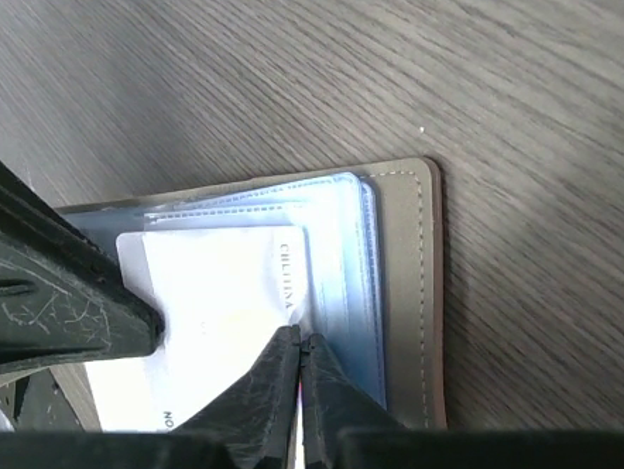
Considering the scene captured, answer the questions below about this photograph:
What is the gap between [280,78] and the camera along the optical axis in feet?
0.495

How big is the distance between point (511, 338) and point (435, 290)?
0.062 ft

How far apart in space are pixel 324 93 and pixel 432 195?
1.61 inches

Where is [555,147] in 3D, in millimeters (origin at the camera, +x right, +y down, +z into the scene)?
(45, -16, 103)

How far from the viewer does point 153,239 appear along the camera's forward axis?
163 mm

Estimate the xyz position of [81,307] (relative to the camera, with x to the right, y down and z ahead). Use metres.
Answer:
(-0.064, 0.020, 0.150)

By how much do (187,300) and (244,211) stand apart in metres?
0.033

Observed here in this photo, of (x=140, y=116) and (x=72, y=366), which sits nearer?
(x=140, y=116)

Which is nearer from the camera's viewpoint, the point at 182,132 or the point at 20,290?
the point at 20,290

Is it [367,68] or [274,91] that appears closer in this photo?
[367,68]

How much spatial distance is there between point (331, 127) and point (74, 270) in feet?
0.256

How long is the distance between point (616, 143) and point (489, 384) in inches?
2.20

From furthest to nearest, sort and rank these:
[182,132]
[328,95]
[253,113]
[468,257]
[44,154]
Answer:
[44,154] → [182,132] → [253,113] → [328,95] → [468,257]

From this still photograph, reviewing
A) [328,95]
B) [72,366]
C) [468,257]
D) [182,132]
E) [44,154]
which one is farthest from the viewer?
[72,366]

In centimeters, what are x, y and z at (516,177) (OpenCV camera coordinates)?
(4.0, -1.1, 10.9)

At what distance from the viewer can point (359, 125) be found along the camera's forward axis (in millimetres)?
134

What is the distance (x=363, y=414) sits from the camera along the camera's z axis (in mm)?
85

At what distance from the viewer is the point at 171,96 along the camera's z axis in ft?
0.615

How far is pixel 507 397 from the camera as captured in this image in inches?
4.61

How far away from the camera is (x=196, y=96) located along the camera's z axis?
0.584 feet

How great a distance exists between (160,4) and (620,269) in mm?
157

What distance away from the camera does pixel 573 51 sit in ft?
0.325

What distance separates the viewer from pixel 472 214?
0.384 feet
